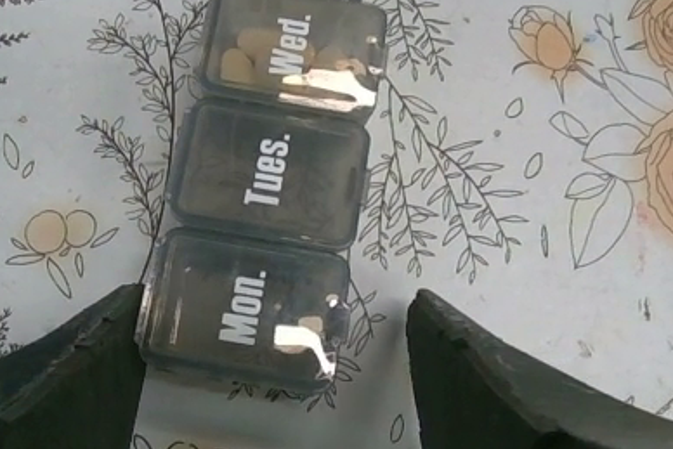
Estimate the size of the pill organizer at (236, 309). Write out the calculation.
Physical size ≈ 4.0 cm
Edges: (146, 294), (346, 328)
Size in the image = √((346 − 146)² + (328 − 294)²) = 203 px
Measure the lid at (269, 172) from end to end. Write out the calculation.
Physical size ≈ 3.9 cm
Edges: (178, 157), (363, 189)
Size in the image = √((363 − 178)² + (189 − 157)²) = 188 px
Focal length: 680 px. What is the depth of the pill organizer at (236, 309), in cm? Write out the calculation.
Distance = focal length × physical size / size in the image = 680 × 4.0 / 203 = 13.4 cm
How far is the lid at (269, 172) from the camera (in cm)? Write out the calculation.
Distance = focal length × physical size / size in the image = 680 × 3.9 / 188 = 14.1 cm
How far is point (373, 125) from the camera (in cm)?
16.7
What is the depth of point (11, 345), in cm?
15.1
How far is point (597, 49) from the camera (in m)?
0.17
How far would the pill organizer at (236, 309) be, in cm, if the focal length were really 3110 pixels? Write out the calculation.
Distance = focal length × physical size / size in the image = 3110 × 4.0 / 203 = 61.3 cm
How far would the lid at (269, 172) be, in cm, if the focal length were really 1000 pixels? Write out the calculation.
Distance = focal length × physical size / size in the image = 1000 × 3.9 / 188 = 20.7 cm
